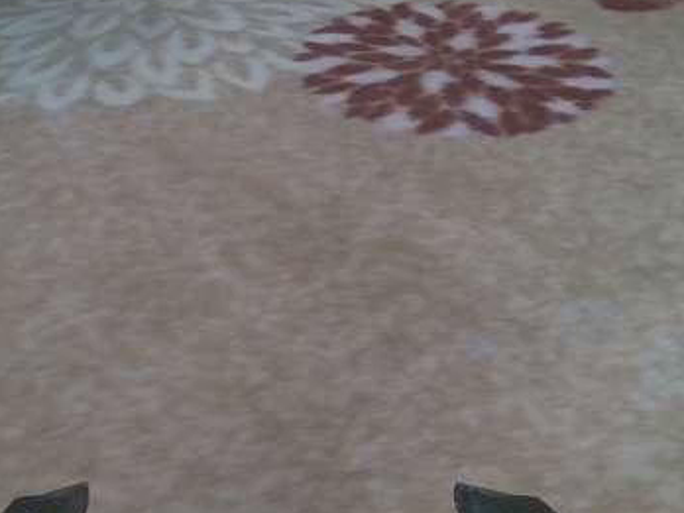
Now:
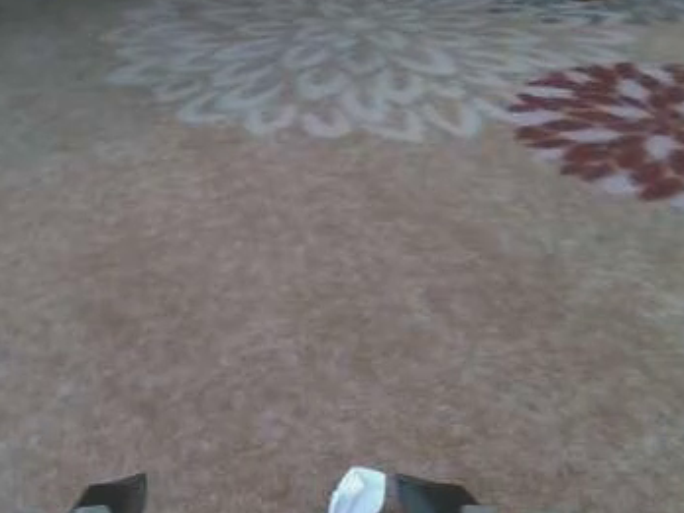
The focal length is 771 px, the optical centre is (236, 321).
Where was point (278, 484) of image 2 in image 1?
[84, 459]
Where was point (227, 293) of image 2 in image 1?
[25, 276]
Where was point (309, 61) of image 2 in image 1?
[100, 29]
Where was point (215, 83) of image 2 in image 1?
[4, 60]
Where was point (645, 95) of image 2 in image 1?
[420, 33]
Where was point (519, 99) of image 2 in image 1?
[305, 47]
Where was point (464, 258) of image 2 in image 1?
[257, 210]
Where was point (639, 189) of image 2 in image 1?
[417, 124]
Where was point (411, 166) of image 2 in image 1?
[204, 125]
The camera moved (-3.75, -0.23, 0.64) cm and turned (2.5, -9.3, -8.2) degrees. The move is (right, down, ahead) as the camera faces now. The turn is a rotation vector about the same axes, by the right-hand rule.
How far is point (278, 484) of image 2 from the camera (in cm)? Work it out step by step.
Match in image 1: (84, 459)
Lens distortion: small
Without the rotation = (84, 459) rotated by (-2.5, 9.3, 8.2) degrees = (190, 477)
Parallax in x = 190 - 278 = -88 px
Pixels from centre = 190 - 236 = -46 px
Depth = (focal length · move right - pixels from centre · move ahead) / parallax = (771 · (-3.75) - (-46) · 0.64) / (-88) = (-2891.25 - (-29.44)) / (-88) = -2861.81 / (-88) = 32.5 cm
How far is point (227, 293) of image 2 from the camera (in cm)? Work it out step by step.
Match in image 1: (25, 276)
Lens distortion: small
Without the rotation = (25, 276) rotated by (-2.5, 9.3, 8.2) degrees = (161, 291)
Parallax in x = 161 - 227 = -66 px
Pixels from centre = 161 - 236 = -75 px
Depth = (focal length · move right - pixels from centre · move ahead) / parallax = (771 · (-3.75) - (-75) · 0.64) / (-66) = (-2891.25 - (-48)) / (-66) = -2843.25 / (-66) = 43.1 cm
